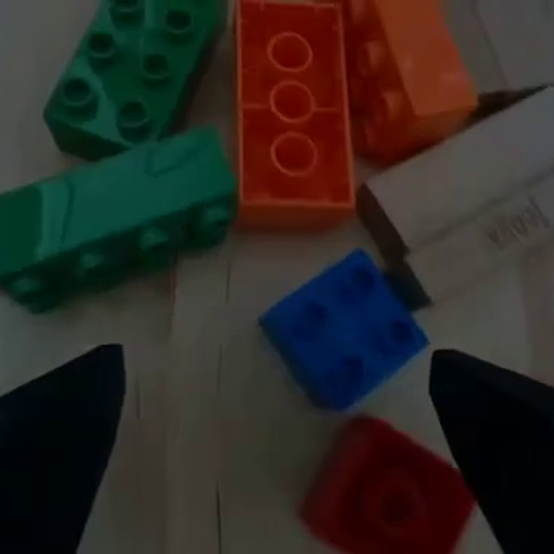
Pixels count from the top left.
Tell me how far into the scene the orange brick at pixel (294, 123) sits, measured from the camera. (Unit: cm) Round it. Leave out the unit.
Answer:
14
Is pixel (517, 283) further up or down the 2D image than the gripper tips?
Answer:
up
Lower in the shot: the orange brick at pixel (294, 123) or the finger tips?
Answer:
the finger tips
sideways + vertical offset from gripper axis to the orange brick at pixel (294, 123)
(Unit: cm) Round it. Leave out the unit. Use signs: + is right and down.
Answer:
(+1, -5)
